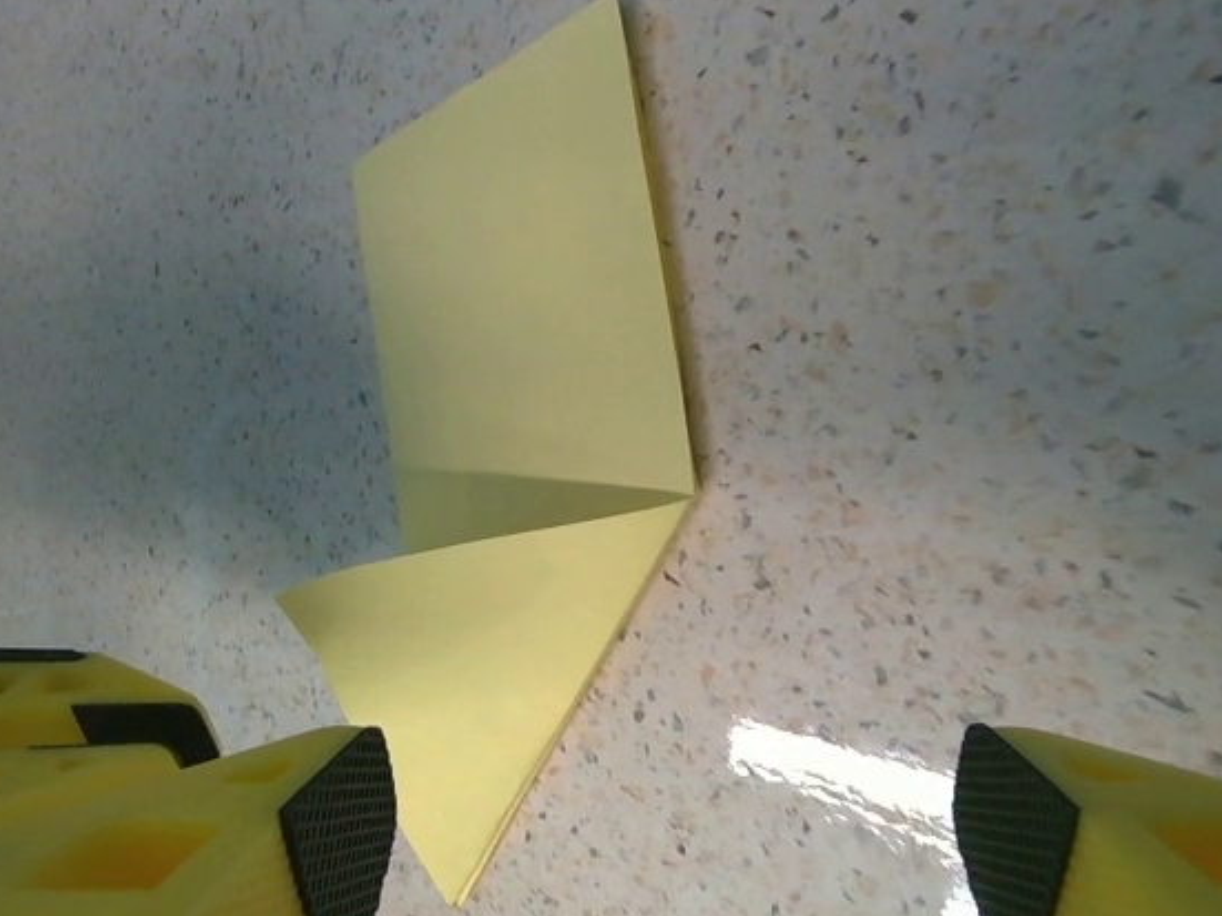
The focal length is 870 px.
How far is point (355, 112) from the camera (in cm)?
22.7
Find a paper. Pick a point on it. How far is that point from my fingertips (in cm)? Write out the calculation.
Where the fingertips would meet: pixel (674, 770), depth ≈ 9.3 cm
Paper: pixel (537, 429), depth ≈ 19.1 cm
Ahead = object depth − fingertip depth = 19.1 − 9.3 = 9.8 cm
Right of the fingertips ≈ -2.9 cm
Down from the fingertips ≈ -3.9 cm
Total distance = √(ahead² + right² + down²) = √(9.8² + (-2.9)² + (-3.9)²) = 10.9 cm
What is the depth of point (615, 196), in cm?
17.4
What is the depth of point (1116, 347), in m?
0.119
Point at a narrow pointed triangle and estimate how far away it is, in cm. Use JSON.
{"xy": [464, 648], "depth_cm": 18.6}
